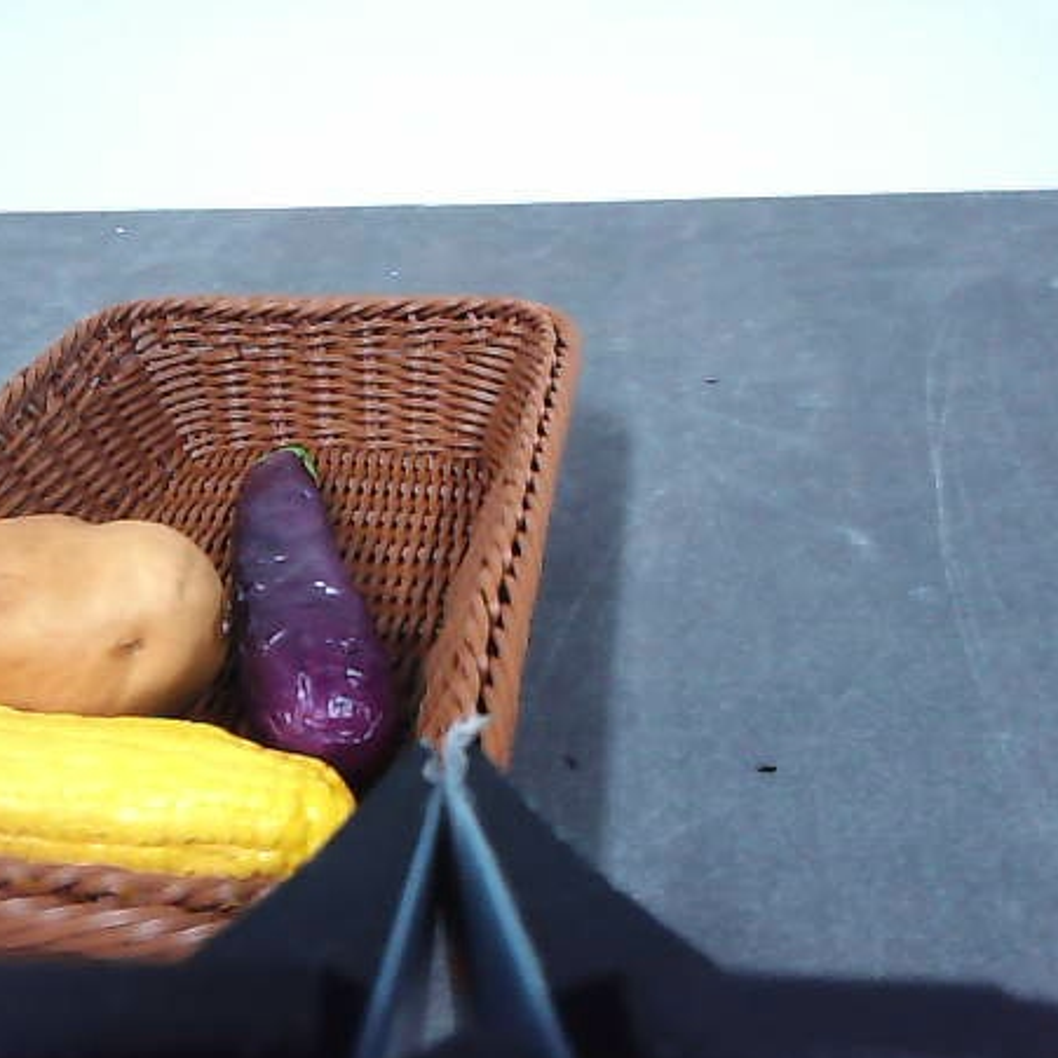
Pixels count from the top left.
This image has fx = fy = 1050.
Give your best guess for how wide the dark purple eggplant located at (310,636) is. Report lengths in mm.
35 mm
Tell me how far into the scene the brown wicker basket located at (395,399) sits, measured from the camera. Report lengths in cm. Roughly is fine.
41 cm
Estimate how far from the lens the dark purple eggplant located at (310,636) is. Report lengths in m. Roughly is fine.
0.26 m
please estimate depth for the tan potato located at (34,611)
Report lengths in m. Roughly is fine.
0.25 m
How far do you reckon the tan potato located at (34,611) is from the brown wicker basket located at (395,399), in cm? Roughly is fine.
19 cm
